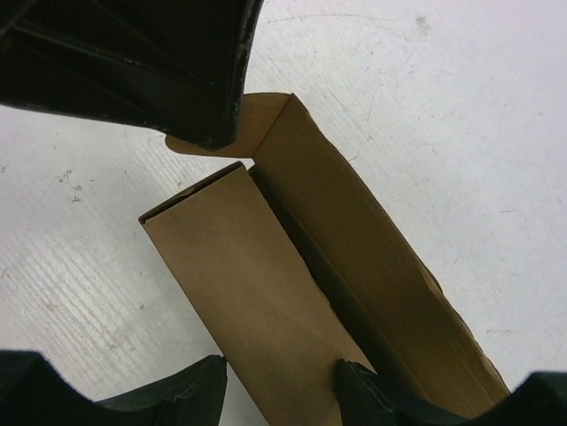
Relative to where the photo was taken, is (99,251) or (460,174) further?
(460,174)

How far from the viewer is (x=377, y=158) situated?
24.4 centimetres

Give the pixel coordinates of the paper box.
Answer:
[266,284]

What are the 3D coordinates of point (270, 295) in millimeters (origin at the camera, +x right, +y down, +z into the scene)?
(-4, 33, 138)

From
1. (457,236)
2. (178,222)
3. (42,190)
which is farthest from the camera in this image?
(457,236)

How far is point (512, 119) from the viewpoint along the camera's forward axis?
268 millimetres

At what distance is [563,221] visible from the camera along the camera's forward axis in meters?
0.28

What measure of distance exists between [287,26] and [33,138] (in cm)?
17.1

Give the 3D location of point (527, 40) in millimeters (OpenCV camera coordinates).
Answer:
(193, -134, 271)

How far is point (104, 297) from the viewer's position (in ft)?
0.68

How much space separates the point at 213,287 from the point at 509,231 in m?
0.24

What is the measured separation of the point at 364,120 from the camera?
242 millimetres

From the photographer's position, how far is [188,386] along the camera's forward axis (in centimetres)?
9.4

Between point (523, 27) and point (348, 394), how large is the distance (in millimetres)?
306

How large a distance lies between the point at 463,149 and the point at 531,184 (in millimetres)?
67

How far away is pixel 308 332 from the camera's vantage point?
0.14 metres

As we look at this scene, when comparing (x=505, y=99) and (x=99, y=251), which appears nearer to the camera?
(x=99, y=251)

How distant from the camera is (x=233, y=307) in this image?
13.6 centimetres
